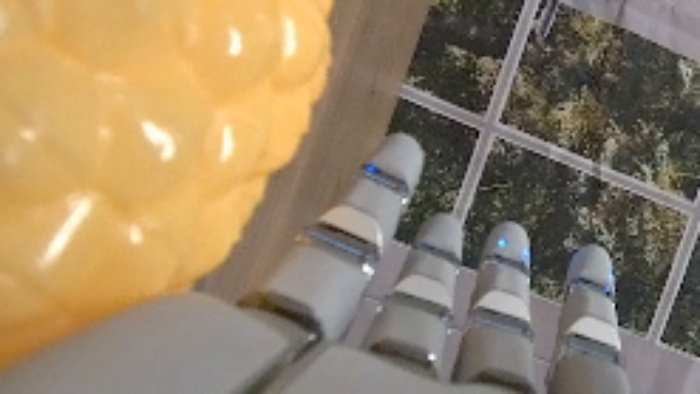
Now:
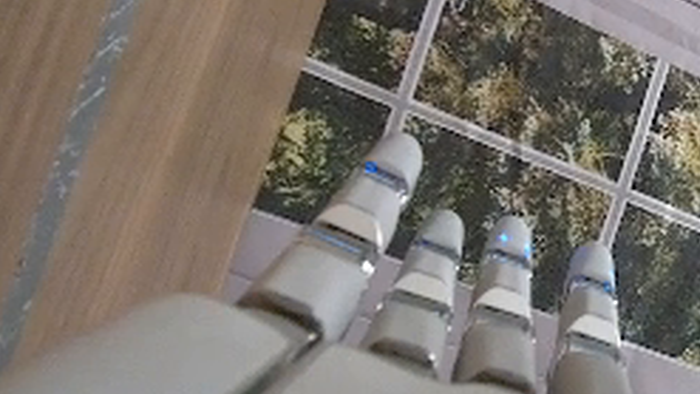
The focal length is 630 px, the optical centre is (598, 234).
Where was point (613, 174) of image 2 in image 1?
[690, 194]
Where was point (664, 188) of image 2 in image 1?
out of view
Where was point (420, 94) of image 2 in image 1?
[506, 118]
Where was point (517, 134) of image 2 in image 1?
[596, 155]
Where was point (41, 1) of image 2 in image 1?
hidden
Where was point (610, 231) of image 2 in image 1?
[686, 249]
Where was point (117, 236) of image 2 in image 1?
[252, 267]
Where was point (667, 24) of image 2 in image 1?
out of view
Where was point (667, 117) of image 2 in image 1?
out of view
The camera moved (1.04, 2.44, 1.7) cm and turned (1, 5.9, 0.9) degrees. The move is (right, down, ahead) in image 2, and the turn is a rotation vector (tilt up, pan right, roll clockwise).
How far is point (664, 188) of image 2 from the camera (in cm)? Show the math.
Same point in image 1: out of view, so can't triangulate
Depth by eye ≈ 56.5 cm
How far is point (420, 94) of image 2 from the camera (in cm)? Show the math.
Same point in image 1: (506, 118)
Lens distortion: small, but non-square pixels can throw off triangulation
Depth by eye ≈ 52.3 cm
